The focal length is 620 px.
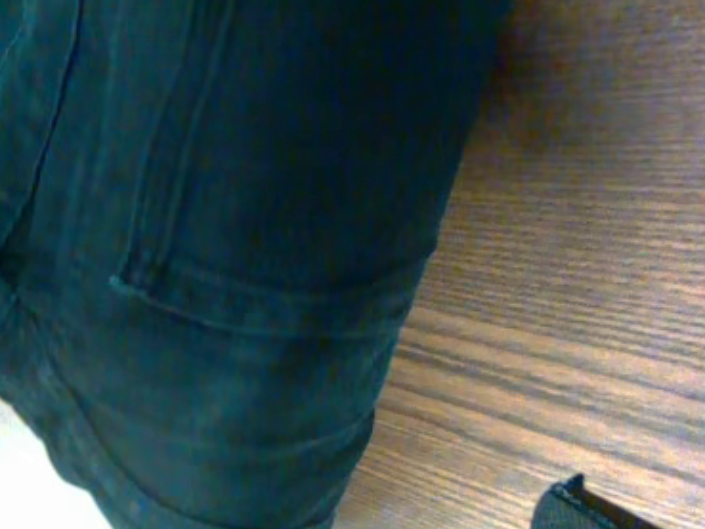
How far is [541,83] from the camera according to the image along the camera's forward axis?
17.7 cm

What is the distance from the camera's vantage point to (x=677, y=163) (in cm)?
16.2

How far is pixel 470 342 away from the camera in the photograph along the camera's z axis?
192 mm

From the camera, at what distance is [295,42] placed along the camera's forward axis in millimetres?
118

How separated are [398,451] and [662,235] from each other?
101mm

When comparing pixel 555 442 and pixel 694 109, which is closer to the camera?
pixel 694 109

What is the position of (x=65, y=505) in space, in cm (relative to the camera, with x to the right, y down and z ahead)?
(-16.8, 14.2, 33.8)

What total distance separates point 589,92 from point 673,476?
9.8 cm

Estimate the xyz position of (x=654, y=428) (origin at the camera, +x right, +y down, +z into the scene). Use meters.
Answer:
(0.074, 0.041, 0.167)

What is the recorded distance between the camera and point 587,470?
0.177 m

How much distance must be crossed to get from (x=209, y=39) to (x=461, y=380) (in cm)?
12.5

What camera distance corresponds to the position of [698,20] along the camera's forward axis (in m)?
0.158

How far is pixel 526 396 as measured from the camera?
0.184 meters

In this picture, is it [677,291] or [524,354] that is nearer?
[677,291]

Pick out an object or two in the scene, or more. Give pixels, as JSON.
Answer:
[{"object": "folded black cloth garment", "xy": [234, 195]}]

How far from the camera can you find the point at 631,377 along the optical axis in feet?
0.556

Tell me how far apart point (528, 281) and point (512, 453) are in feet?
0.165

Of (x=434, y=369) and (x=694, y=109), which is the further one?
(x=434, y=369)
